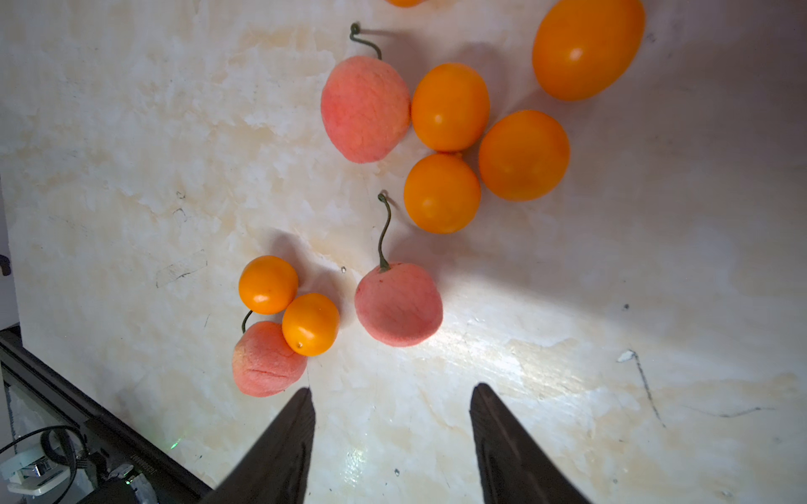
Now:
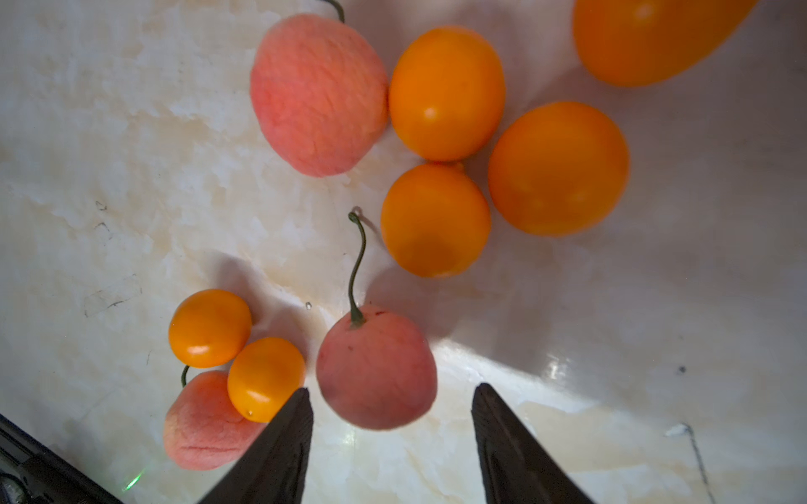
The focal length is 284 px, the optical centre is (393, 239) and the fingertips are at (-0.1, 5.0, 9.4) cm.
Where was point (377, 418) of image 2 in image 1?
[400, 328]
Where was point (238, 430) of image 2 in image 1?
[287, 362]
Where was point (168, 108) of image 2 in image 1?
[243, 119]
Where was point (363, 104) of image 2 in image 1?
[394, 112]
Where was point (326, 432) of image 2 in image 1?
[353, 375]
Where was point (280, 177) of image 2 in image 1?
[327, 169]
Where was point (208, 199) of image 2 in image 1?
[269, 187]
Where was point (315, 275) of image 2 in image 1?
[350, 244]
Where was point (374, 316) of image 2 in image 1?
[397, 265]
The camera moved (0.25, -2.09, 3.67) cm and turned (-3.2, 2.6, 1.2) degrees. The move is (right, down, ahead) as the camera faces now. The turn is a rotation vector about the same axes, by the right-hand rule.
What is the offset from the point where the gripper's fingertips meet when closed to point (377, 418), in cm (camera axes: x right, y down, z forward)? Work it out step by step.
Same point in image 1: (400, 328)
Lens distortion: small
Without the rotation = (400, 328) rotated by (3.2, -2.6, -1.2) degrees = (389, 311)
Shift in y = 311 - 418 = -107 px
Pixels from centre = 311 - 239 = 72 px
Depth = (focal length × move down - pixels from centre × move ahead) / shift = (284 × (-2.09) - 72 × 3.67) / (-107) = (-593.56 - 264.24) / (-107) = -857.8 / (-107) = 8.0 cm
Right of the camera ≈ -0.4 cm
Down from the camera ≈ 4.8 cm
From the fingertips = (right, down, depth) - fingertips = (-0.4, 4.8, 8.0) - (-0.1, 5.0, 9.4) = (-0.3, -0.2, -1.4) cm
Would closing now pinch that exact spot? yes
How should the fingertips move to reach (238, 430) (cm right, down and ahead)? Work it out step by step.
Same point in image 1: (287, 362)
Lens distortion: small
Without the rotation = (287, 362) rotated by (3.2, -2.6, -1.2) degrees = (277, 348)
Shift in y = 348 - 430 = -82 px
Pixels from centre = 348 - 239 = 109 px
Depth = (focal length × move down - pixels from centre × move ahead) / shift = (284 × (-2.09) - 109 × 3.67) / (-82) = (-593.56 - 400.03) / (-82) = -993.59 / (-82) = 12.1 cm
Right of the camera ≈ -6.6 cm
Down from the camera ≈ 7.7 cm
From the fingertips = (right, down, depth) - fingertips = (-6.6, 7.7, 12.1) - (-0.1, 5.0, 9.4) = (-6.5, 2.7, 2.7) cm
Would closing now pinch that exact spot? no
